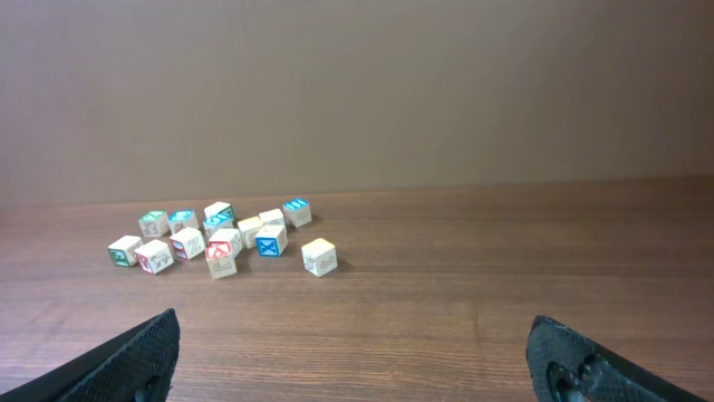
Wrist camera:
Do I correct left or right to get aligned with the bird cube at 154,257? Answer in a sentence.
In this image, the bird cube at 154,257 sits on the gripper's left.

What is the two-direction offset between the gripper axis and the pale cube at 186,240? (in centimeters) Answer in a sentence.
The in-plane displacement from the gripper axis to the pale cube at 186,240 amounts to 22.1 cm left and 17.4 cm down.

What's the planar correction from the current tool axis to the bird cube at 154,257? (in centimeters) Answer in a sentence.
The sideways and vertical offset from the gripper's axis to the bird cube at 154,257 is 25.4 cm left and 18.4 cm down.

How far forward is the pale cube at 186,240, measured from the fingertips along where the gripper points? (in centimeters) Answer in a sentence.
The along-axis distance from the fingertips to the pale cube at 186,240 works out to 33.5 cm.

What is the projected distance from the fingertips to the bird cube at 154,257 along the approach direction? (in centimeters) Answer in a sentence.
Depth-wise, along the approach, the bird cube at 154,257 lies in front of the fingers by 30.9 cm.

